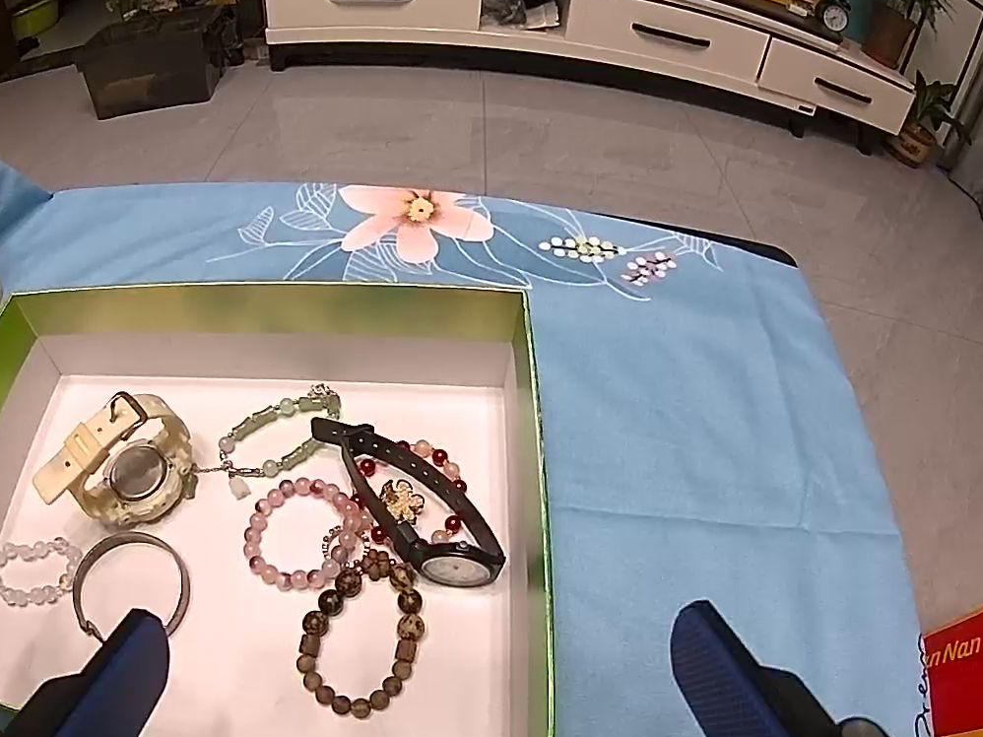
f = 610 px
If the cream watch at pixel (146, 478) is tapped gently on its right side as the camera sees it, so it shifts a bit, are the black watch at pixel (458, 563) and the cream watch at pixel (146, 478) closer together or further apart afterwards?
Further apart.

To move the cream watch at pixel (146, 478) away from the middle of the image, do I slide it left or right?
Left.

